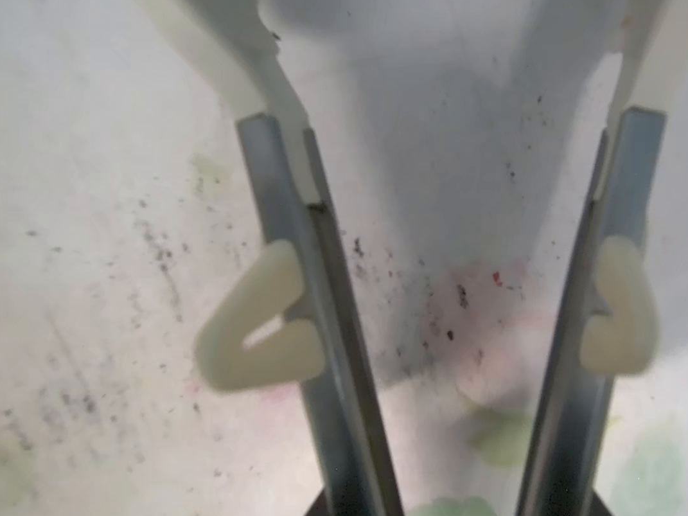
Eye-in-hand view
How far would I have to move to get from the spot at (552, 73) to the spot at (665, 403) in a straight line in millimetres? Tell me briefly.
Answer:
Looks like 84 mm.
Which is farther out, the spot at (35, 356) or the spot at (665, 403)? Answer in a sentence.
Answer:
The spot at (35, 356) lies farther out.
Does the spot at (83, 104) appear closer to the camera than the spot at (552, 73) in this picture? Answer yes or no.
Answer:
No.
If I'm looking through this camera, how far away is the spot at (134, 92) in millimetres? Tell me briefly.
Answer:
Close to 110 mm.
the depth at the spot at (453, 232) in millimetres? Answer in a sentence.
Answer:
I'd say 101 mm.
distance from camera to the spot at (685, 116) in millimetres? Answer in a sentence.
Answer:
I'd estimate 81 mm.
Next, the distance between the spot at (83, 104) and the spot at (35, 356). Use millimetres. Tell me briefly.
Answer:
roughly 64 mm
